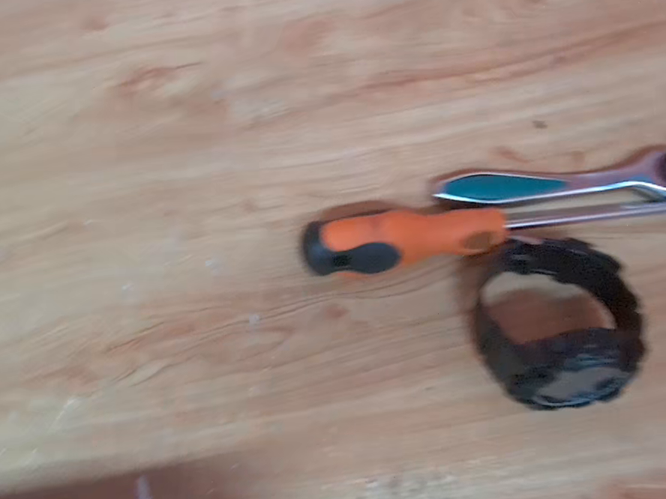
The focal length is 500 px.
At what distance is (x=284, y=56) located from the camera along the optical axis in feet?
1.186

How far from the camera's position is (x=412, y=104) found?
34.1 centimetres

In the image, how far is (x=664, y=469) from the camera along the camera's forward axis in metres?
0.249

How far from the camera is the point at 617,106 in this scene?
337 mm

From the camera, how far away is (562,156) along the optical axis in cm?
32.3

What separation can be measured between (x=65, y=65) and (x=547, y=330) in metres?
0.366

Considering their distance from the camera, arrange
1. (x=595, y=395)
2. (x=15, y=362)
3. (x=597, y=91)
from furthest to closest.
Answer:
(x=597, y=91)
(x=15, y=362)
(x=595, y=395)

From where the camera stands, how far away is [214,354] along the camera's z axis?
27.4 centimetres

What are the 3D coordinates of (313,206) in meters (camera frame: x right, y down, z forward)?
(-0.014, -0.024, 0.311)

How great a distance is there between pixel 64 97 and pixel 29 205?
8.4 centimetres

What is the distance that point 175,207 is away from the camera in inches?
12.32

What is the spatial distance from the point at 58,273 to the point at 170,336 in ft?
0.278

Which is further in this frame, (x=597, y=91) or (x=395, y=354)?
(x=597, y=91)

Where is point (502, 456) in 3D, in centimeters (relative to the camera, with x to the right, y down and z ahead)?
(8.2, 9.6, 25.2)

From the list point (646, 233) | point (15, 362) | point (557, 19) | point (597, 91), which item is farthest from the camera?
point (557, 19)

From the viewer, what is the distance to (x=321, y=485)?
0.246 m

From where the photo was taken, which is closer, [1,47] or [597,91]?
[597,91]

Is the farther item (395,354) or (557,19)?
(557,19)

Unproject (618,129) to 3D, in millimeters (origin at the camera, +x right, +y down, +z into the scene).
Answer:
(173, -68, 329)

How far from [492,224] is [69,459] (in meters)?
0.255

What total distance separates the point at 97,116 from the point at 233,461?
24.0cm

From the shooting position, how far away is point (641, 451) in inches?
9.93

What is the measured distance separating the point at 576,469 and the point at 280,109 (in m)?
0.260
